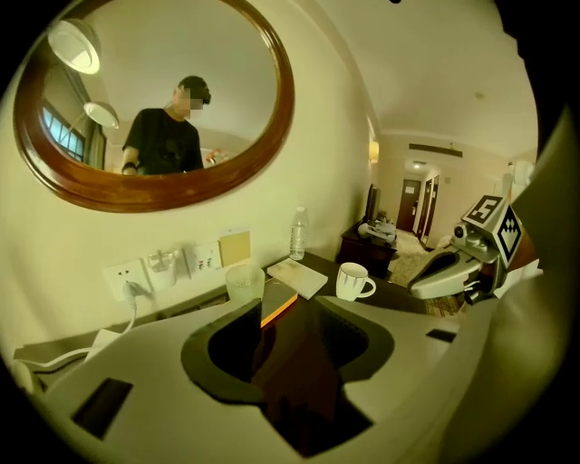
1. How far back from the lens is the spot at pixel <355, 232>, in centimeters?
133.1
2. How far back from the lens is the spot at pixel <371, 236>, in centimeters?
112.5
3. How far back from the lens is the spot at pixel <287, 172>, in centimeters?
49.9
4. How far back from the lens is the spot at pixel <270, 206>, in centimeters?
47.2
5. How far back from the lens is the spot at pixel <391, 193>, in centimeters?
344.7
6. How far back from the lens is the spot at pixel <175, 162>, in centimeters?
22.0
